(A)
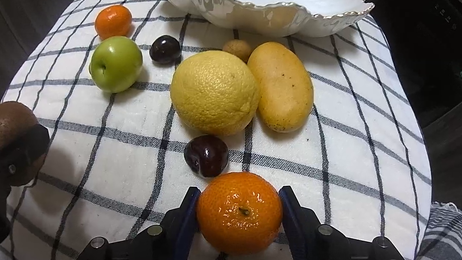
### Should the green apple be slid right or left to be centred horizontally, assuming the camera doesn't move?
right

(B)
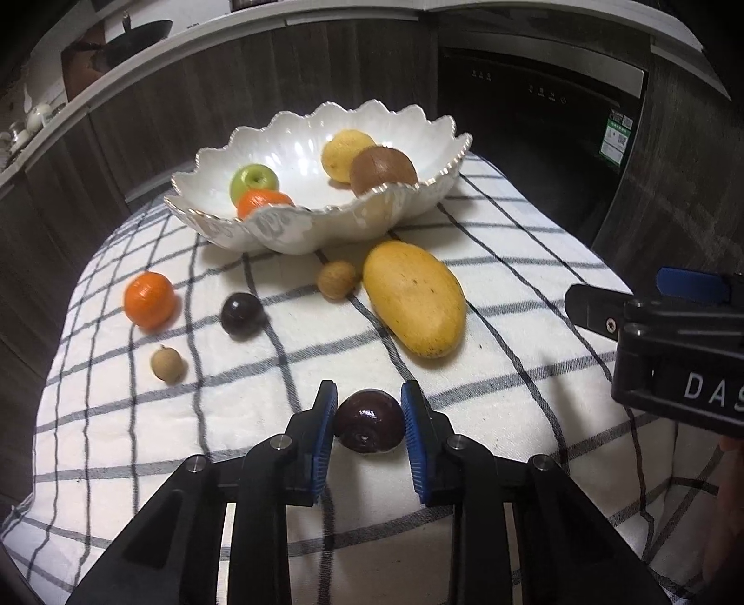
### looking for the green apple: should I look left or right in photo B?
left

